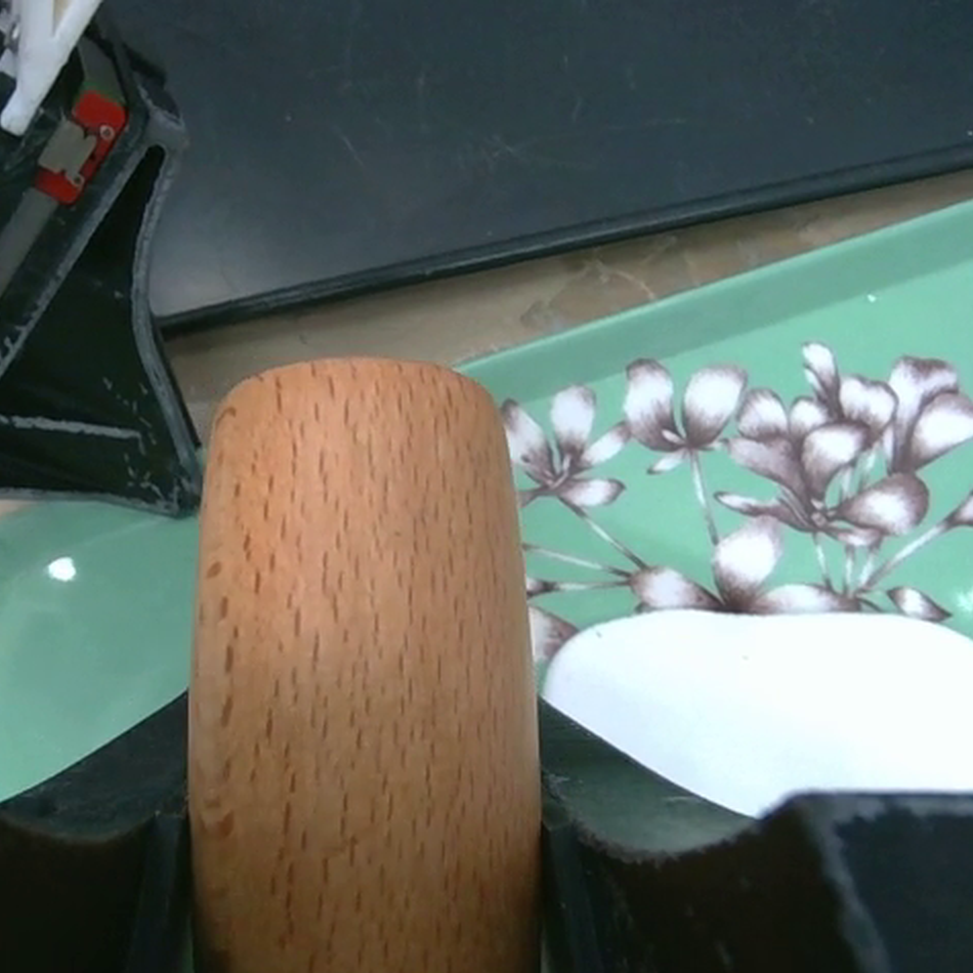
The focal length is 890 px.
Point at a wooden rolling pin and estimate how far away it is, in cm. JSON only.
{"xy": [365, 799], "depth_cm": 7.6}
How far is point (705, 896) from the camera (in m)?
0.044
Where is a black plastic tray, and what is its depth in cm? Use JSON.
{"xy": [437, 138], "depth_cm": 28.9}
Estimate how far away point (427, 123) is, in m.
0.291
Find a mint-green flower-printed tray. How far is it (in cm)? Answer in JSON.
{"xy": [859, 431], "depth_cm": 24.6}
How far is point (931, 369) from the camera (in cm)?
24.9
